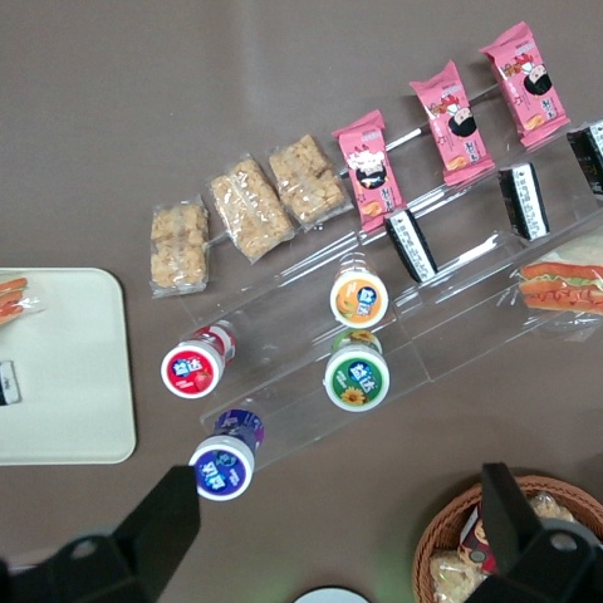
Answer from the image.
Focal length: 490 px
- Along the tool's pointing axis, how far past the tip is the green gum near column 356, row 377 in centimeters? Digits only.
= 25.2
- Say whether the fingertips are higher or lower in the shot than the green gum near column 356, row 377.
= lower
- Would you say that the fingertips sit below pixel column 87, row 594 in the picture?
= no
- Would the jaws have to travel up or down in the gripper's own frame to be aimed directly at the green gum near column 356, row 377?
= down
